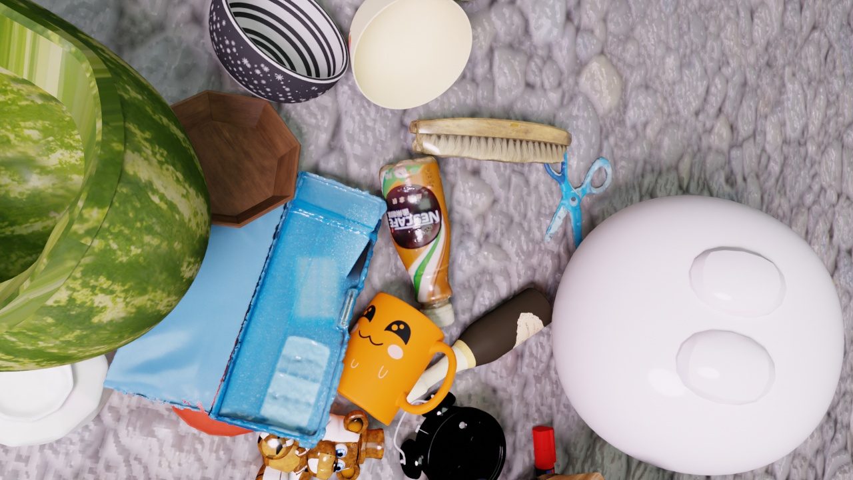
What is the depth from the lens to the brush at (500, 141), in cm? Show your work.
Opposite edges: (409, 130), (570, 144)
True span across the view ≈ 17.0 cm
Span in the image = sqrt((570 - 409)^2 + (144 - 130)^2) = 162 px
Focal length ≈ 610 px
Distance = focal length * true span / span in the image = 610 * 17.0 / 162 = 64.0 cm
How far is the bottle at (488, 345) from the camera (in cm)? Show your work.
Opposite edges: (407, 396), (549, 302)
True span across the view ≈ 17.5 cm
Span in the image = sqrt((549 - 407)^2 + (396 - 302)^2) = 170 px
Distance = focal length * true span / span in the image = 610 * 17.5 / 170 = 62.8 cm
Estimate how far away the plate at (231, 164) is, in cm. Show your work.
Opposite edges: (207, 90), (253, 220)
True span across the view ≈ 11.8 cm
Span in the image = sqrt((253 - 207)^2 + (220 - 90)^2) = 138 px
Distance = focal length * true span / span in the image = 610 * 11.8 / 138 = 52.2 cm
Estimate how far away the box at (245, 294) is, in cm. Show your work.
Opposite edges: (302, 173), (227, 423)
True span across the view ≈ 22.2 cm
Span in the image = sqrt((302 - 227)^2 + (423 - 173)^2) = 261 px
Distance = focal length * true span / span in the image = 610 * 22.2 / 261 = 51.9 cm
